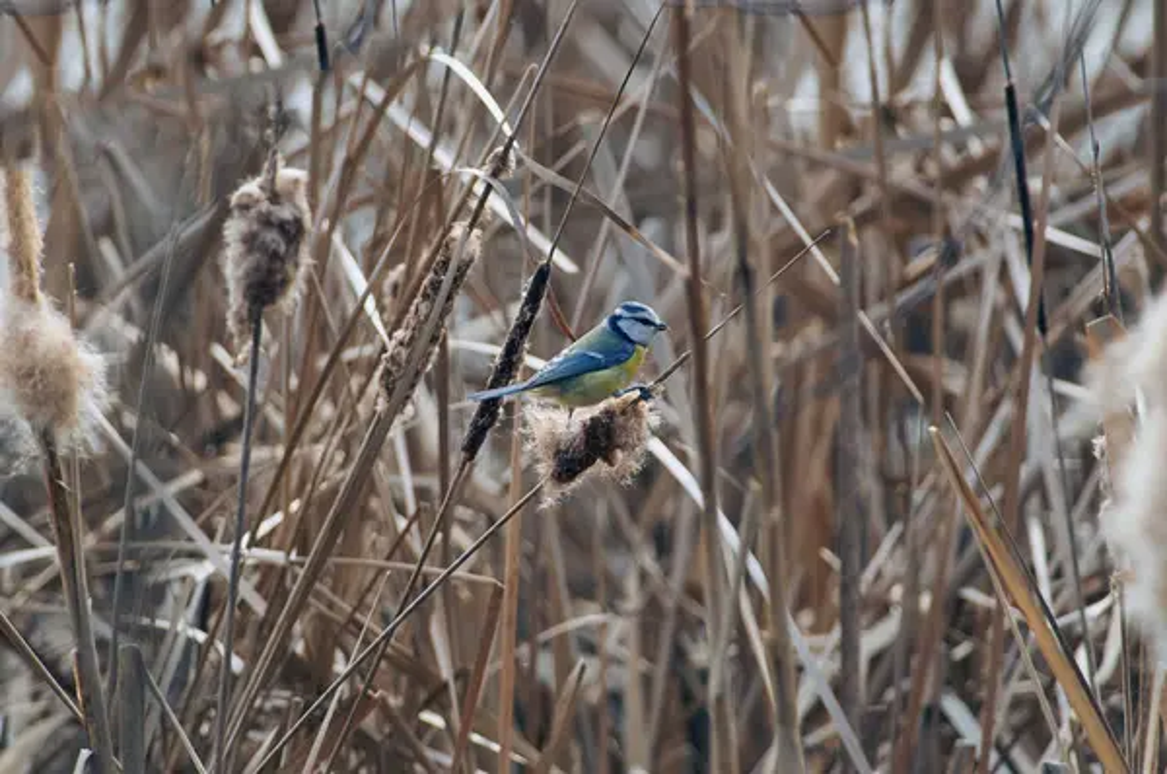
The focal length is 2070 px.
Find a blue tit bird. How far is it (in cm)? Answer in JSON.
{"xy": [592, 360], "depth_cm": 127.6}
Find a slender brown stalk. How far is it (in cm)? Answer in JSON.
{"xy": [848, 481], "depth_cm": 136.5}
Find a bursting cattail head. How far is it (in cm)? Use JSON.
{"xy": [424, 308], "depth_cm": 116.7}
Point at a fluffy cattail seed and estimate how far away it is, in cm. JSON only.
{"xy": [265, 246], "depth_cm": 118.3}
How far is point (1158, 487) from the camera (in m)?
0.821
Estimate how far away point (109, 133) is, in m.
1.786
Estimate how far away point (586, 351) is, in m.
1.280
